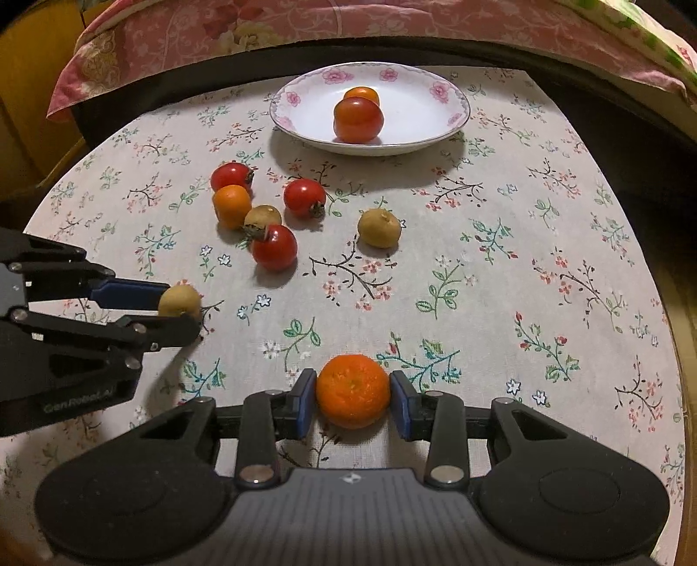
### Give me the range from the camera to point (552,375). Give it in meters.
About 0.162 meters.

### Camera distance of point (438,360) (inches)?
Close to 6.8 inches.

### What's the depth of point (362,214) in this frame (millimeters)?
Maybe 204 millimeters.

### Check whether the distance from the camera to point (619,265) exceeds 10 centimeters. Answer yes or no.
Yes.

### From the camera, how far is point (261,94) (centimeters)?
Roughly 32.6 centimeters.

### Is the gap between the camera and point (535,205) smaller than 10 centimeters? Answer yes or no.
No.

